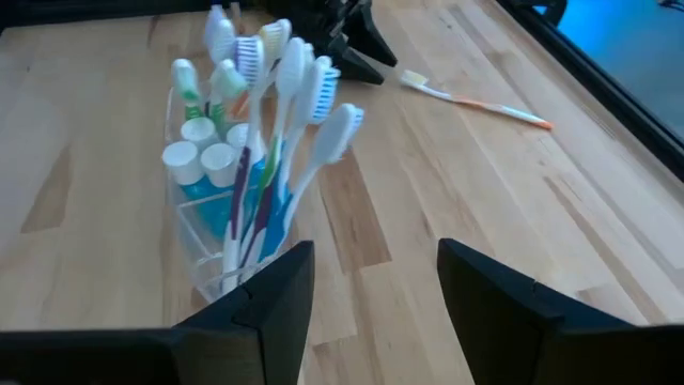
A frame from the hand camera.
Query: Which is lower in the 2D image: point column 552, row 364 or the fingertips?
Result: point column 552, row 364
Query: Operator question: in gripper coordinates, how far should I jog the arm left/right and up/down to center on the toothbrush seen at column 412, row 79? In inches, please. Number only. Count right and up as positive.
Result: (2.6, 1.4)
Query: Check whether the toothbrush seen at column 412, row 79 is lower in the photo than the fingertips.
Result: no
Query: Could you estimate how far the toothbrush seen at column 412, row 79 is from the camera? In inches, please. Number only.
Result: 16.9
